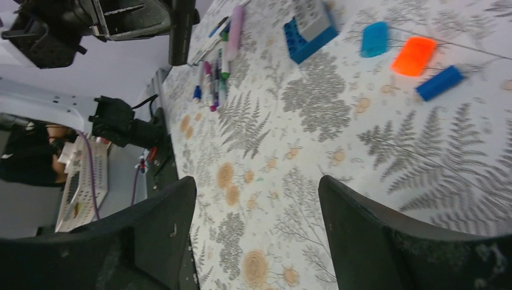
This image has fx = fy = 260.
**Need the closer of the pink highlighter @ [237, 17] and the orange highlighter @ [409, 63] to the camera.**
The orange highlighter

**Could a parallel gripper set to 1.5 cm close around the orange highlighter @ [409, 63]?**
No

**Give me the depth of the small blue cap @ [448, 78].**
20.4 cm

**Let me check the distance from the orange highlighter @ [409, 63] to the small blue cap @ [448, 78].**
3.9 cm

